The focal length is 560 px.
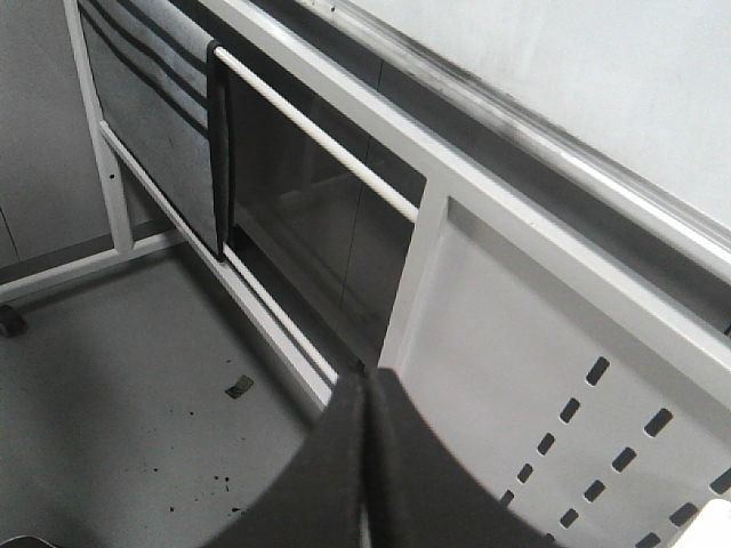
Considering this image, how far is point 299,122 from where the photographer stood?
47.4cm

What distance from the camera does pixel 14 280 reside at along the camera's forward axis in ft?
3.795

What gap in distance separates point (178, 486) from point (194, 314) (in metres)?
0.397

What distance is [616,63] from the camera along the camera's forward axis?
247 millimetres

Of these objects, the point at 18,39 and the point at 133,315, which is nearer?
the point at 18,39

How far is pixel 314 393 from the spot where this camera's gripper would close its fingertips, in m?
0.545

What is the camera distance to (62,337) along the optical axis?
118.1 centimetres

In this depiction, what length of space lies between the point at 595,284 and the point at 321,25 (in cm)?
26.4

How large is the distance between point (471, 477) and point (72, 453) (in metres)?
1.119

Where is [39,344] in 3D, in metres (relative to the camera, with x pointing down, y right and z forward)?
(0.168, -0.680, 1.161)

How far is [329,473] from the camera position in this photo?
76 millimetres

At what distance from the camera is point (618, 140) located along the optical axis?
25.8 cm

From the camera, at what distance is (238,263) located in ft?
2.362

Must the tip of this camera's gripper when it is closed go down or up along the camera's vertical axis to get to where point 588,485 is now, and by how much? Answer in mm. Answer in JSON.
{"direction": "down", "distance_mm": 111}

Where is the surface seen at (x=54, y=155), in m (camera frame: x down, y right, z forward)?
(-0.195, -0.578, 1.033)

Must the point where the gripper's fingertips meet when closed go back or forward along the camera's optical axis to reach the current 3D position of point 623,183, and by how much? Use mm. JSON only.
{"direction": "forward", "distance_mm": 145}

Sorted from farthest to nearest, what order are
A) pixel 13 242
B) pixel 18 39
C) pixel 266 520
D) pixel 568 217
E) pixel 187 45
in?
1. pixel 13 242
2. pixel 18 39
3. pixel 187 45
4. pixel 568 217
5. pixel 266 520

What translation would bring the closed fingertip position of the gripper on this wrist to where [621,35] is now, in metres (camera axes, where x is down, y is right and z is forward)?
(-0.128, 0.107, 0.124)

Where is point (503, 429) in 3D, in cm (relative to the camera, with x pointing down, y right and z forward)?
(12.2, 9.7, 41.0)

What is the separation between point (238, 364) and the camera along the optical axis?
1190mm

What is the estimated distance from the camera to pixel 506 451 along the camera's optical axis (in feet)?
1.365

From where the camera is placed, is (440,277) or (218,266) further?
(218,266)

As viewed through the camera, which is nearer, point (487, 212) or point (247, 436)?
point (487, 212)

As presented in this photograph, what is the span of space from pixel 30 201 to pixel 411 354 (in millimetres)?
920

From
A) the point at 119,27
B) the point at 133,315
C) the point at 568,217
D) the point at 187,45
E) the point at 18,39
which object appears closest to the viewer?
the point at 568,217

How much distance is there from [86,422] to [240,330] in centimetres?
34.5

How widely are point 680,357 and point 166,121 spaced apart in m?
0.646
